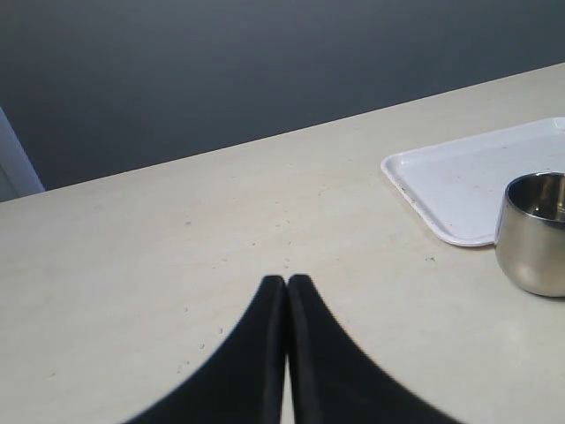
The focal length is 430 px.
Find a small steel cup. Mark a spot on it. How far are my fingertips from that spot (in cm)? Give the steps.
Where the fingertips would meet: pixel (286, 308), depth: about 12.0 cm
Small steel cup: pixel (533, 231), depth: about 32.4 cm
Forward = object depth - fingertip depth = 32.4 - 12.0 = 20.4 cm
Right of the fingertips: about 18.5 cm
Down from the fingertips: about -0.3 cm
Straight-line distance = sqrt(forward^2 + right^2 + down^2) = sqrt(20.4^2 + 18.5^2 + (-0.3)^2) = 27.5 cm
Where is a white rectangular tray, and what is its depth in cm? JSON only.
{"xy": [468, 181], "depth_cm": 50.6}
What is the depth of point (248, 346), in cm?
8.0
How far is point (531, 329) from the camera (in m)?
0.32
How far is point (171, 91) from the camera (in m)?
0.87
